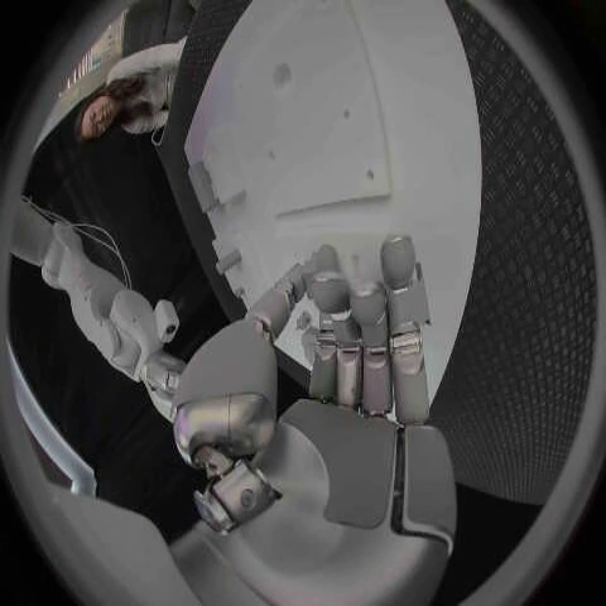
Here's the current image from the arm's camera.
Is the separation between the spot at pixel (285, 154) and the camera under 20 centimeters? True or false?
True.
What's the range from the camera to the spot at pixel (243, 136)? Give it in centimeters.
About 13.2 centimeters.
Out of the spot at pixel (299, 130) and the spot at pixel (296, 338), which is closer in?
The spot at pixel (299, 130).
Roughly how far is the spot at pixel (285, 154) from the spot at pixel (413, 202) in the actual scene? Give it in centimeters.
About 9.3 centimeters.
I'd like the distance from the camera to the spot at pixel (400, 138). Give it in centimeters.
About 6.8 centimeters.
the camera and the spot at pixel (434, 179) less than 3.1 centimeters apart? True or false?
False.
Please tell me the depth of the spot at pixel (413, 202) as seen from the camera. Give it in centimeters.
About 8.2 centimeters.
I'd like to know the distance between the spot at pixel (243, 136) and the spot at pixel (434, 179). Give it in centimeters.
About 16.2 centimeters.
